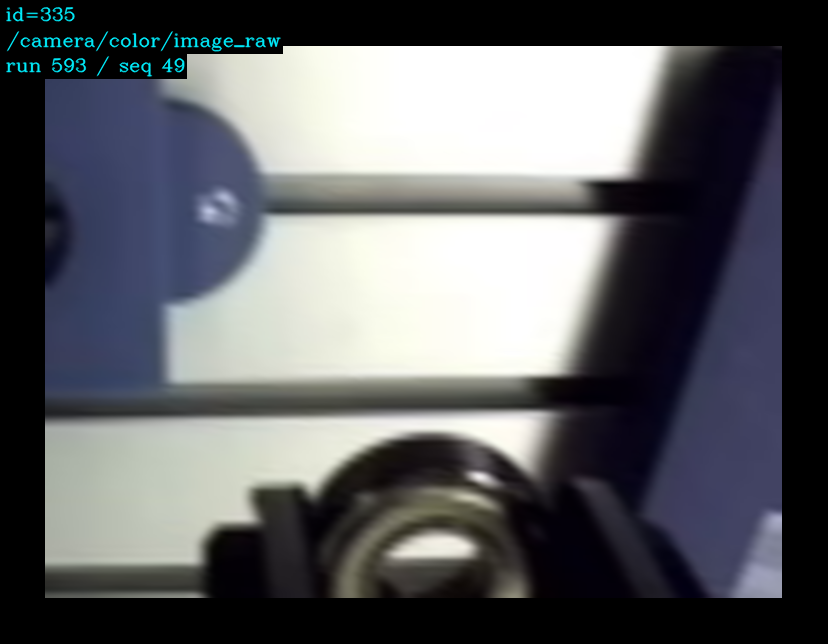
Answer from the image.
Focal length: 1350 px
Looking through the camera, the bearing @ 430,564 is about 0.187 metres away.
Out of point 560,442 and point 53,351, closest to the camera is point 53,351.
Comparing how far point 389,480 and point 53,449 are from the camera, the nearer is point 389,480.
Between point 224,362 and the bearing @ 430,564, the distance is 0.139 metres.
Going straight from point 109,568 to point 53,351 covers 0.078 metres.
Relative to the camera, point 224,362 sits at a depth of 0.316 metres.
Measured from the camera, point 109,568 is 0.334 metres away.
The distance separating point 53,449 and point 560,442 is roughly 0.126 metres.
